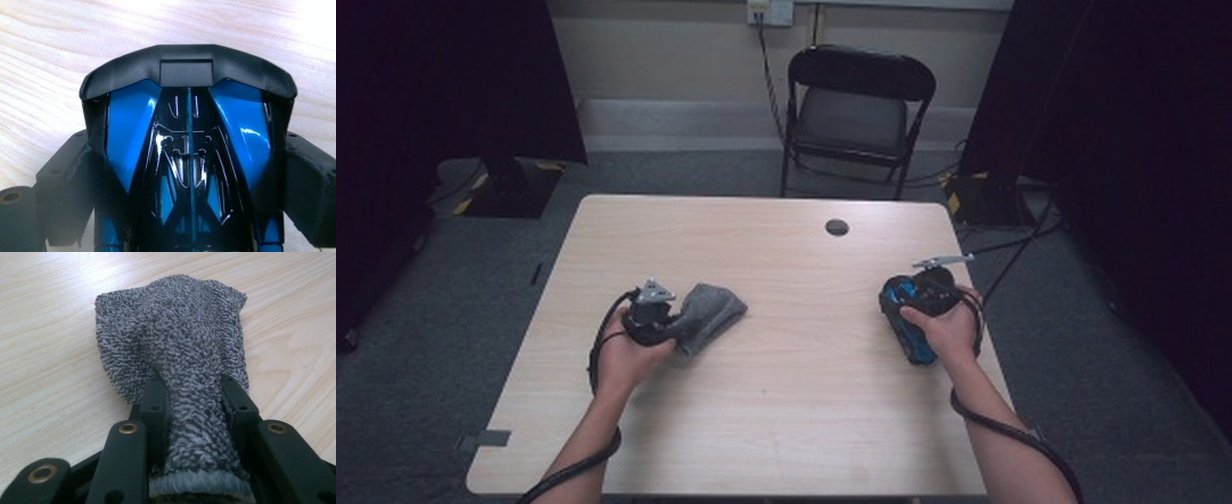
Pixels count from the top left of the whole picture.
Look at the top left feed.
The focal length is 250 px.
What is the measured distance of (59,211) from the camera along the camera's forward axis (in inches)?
2.57

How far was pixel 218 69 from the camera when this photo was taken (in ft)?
0.255

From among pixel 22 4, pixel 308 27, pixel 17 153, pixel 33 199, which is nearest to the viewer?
pixel 33 199

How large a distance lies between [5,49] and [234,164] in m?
0.194

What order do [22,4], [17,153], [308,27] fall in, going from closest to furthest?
[17,153], [308,27], [22,4]

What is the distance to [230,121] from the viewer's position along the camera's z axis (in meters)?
0.077

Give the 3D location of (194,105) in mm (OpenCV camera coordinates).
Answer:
(8, -6, 79)

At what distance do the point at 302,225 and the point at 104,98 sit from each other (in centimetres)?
7.2

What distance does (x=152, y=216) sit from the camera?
77 mm

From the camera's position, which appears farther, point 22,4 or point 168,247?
point 22,4

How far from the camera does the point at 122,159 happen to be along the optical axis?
77 mm

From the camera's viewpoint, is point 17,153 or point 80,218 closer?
point 80,218

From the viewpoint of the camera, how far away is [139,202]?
0.078 metres

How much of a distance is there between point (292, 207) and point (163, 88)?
5.5 centimetres

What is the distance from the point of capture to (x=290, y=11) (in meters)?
0.176

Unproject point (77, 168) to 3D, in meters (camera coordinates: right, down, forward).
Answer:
(-0.026, 0.012, 0.071)

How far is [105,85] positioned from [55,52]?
4.95 inches

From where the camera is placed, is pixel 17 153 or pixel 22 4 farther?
pixel 22 4

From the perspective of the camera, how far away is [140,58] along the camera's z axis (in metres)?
0.079

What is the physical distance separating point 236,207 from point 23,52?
18.5 cm

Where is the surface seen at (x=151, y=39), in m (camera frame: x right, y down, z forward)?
(-0.012, -0.061, 0.176)

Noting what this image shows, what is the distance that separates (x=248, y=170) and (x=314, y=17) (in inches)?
5.88

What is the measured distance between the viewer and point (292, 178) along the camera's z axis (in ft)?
0.256
